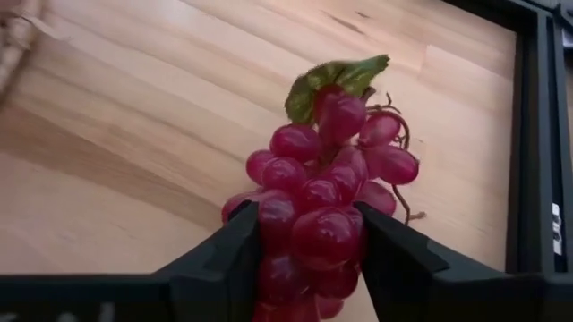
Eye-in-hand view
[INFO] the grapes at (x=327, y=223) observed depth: 8 cm
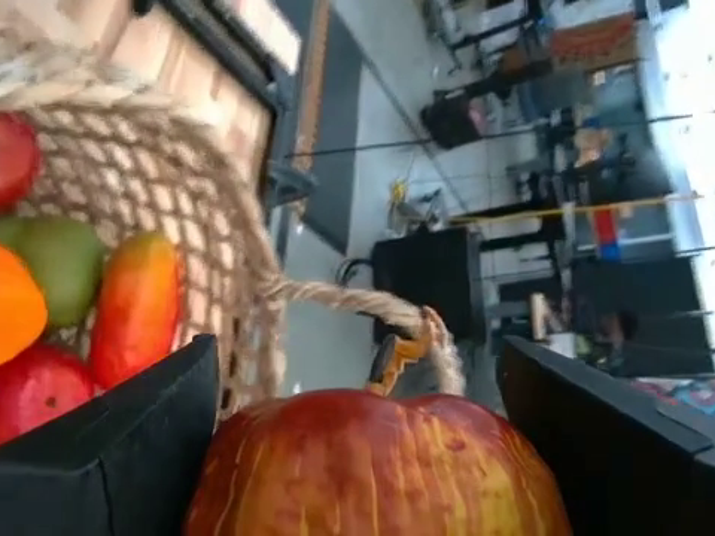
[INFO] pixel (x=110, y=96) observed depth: 19 cm
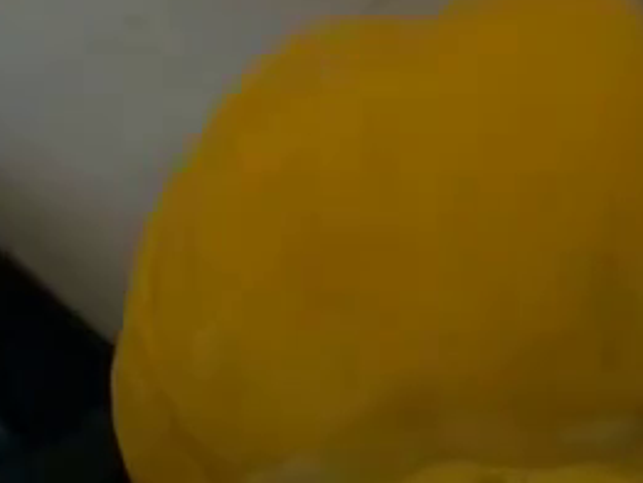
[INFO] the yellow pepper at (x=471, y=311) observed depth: 7 cm
